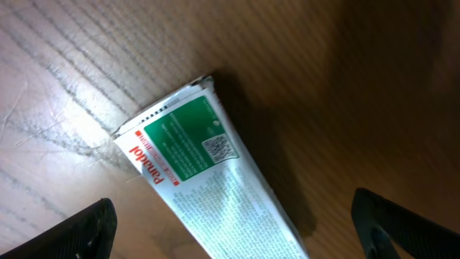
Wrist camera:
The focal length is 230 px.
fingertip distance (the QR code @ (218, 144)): 0.031 m
